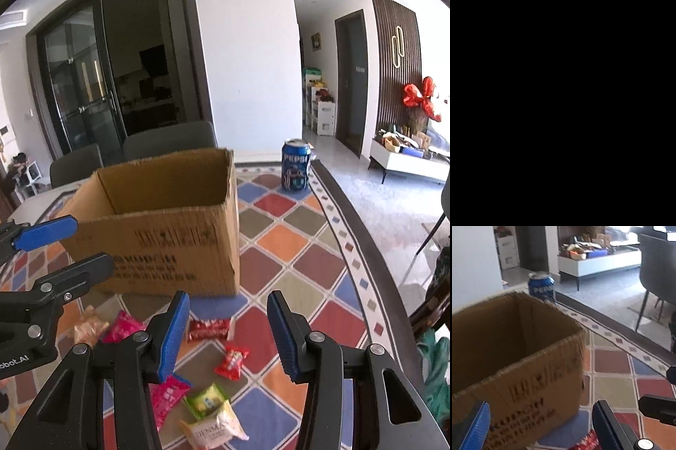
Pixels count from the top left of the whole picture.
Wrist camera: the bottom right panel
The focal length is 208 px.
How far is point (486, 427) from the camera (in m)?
0.102
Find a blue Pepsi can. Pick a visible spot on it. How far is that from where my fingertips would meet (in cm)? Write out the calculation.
Where the fingertips would meet: pixel (540, 405), depth: about 13.1 cm
Blue Pepsi can: pixel (542, 287), depth: about 45.5 cm
Ahead = object depth - fingertip depth = 45.5 - 13.1 = 32.4 cm
Right of the fingertips: about 0.3 cm
Down from the fingertips: about -17.9 cm
Straight-line distance = sqrt(ahead^2 + right^2 + down^2) = sqrt(32.4^2 + 0.3^2 + (-17.9)^2) = 37.0 cm
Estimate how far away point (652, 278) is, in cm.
121.8
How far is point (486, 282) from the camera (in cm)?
140.1
